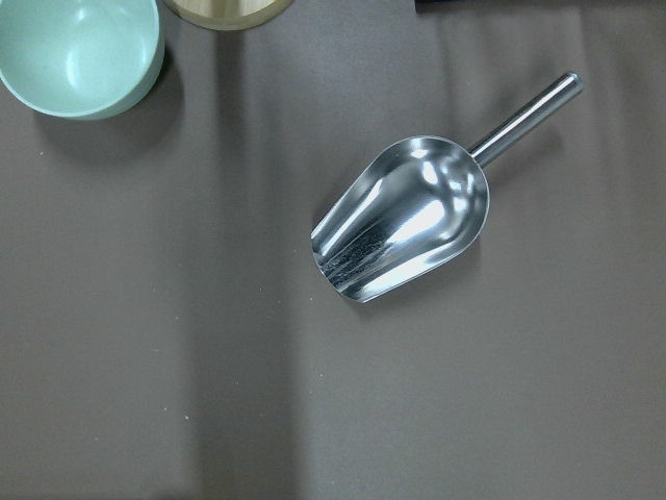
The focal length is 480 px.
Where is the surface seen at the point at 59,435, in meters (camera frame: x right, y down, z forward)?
(-0.232, 0.158, 0.405)

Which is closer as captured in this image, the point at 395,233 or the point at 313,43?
the point at 395,233

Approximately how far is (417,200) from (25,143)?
13.61 inches

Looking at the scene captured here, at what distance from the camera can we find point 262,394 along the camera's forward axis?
0.400 meters

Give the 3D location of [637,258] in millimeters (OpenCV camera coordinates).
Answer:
(248, 9, 393)

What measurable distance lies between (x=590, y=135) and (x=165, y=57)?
0.370 meters

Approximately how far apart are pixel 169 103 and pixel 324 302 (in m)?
0.220

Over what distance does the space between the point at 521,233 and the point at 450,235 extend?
0.069 m

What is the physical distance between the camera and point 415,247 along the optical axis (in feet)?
1.248

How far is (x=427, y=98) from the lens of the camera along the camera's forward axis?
0.410 meters

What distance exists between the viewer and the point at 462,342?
1.296ft

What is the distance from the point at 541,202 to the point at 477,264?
0.074 meters

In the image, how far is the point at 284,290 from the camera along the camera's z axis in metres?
0.405

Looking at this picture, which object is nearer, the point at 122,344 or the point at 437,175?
the point at 437,175

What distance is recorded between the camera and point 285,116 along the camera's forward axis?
415mm

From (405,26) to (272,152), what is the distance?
158mm

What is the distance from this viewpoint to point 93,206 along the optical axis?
0.417 m

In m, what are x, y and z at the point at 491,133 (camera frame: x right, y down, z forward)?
(0.119, -0.087, 0.364)

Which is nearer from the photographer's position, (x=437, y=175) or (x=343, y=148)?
(x=437, y=175)

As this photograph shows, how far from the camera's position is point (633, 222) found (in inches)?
15.55

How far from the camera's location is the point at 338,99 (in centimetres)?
41.4
